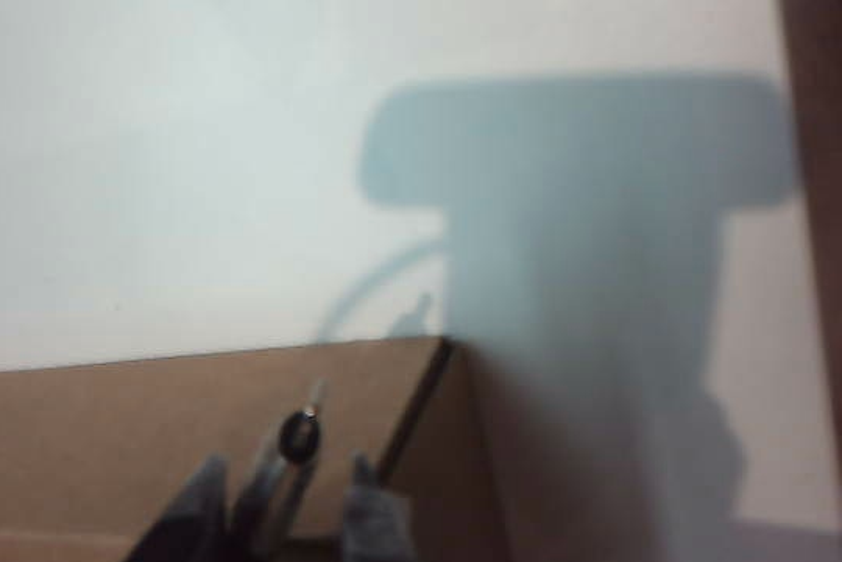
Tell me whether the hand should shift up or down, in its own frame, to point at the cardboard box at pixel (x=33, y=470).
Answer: Go down.
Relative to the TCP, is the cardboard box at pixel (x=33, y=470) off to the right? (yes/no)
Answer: No
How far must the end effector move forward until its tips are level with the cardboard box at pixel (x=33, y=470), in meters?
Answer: About 0.038 m along the axis.
